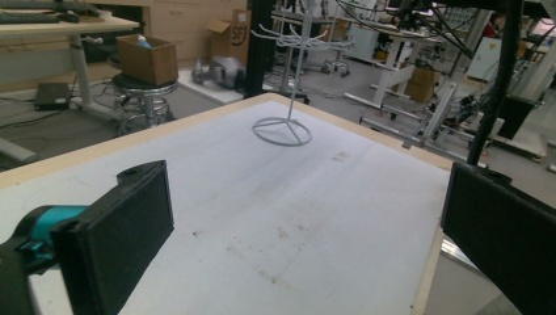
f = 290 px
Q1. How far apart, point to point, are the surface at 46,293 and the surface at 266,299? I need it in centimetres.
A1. ~22 centimetres

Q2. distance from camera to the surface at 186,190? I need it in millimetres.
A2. ~445 millimetres

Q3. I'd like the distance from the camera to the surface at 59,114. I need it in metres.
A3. ~1.85 metres

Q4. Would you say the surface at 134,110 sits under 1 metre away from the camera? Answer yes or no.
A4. No

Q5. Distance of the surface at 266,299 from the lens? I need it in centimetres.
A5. ~31 centimetres

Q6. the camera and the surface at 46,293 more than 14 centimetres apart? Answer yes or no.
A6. Yes

